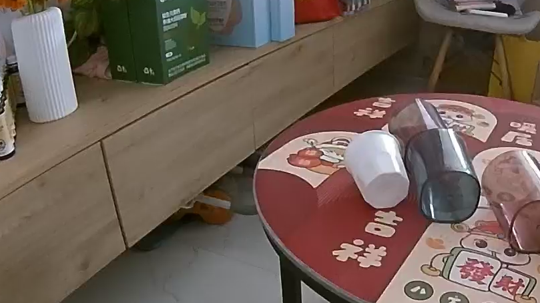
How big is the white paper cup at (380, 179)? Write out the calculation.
Actual size ≈ 8.5 cm
Opposite edges: (364, 133), (390, 208)
Size in the image = √((390 - 364)² + (208 - 133)²) = 79 px
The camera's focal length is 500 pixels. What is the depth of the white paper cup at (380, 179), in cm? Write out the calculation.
Distance = focal length · actual size / size in the image = 500 · 8.5 / 79 = 53.8 cm
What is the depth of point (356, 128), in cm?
70.3
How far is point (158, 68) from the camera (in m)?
0.877
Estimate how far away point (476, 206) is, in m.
0.482
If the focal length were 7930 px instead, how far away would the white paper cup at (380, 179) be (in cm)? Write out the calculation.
Distance = focal length · actual size / size in the image = 7930 · 8.5 / 79 = 853.2 cm
